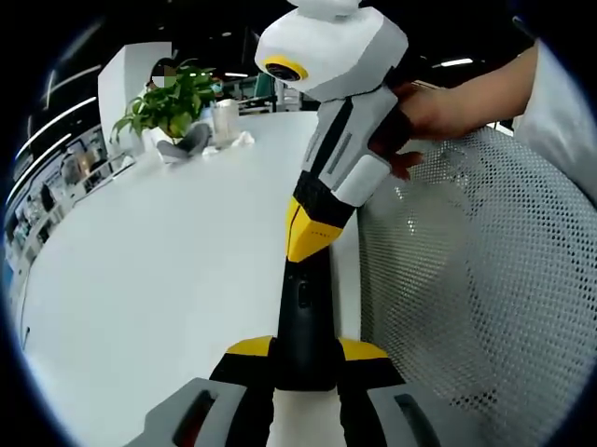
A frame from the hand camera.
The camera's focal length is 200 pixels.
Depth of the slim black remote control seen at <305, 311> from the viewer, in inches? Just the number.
5.1
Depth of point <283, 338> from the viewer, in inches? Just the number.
4.6
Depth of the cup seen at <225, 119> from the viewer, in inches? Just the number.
17.6
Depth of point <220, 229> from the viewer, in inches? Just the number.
8.5
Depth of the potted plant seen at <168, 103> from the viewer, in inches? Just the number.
13.7
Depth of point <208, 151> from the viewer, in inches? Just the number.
17.4
